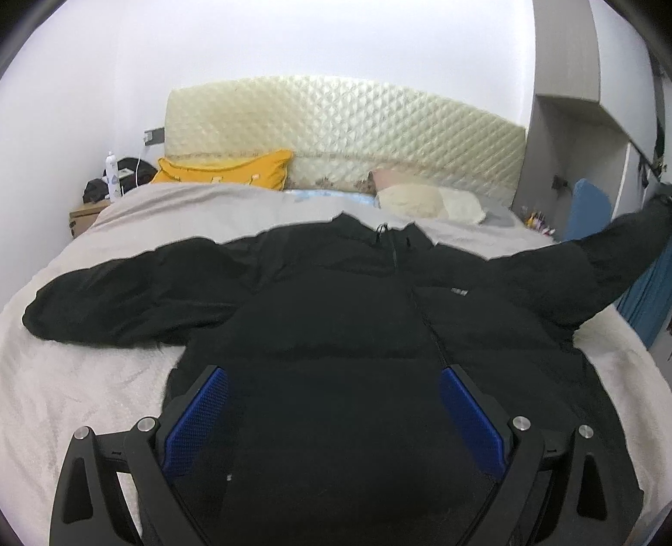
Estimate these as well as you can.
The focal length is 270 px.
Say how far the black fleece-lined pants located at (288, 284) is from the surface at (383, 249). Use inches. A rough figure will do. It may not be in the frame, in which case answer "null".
null
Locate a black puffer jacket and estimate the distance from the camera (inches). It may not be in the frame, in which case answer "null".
(338, 318), 12 in
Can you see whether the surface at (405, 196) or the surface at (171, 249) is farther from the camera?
The surface at (405, 196).
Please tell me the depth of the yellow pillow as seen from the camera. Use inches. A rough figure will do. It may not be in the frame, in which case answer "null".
Around 37 in.
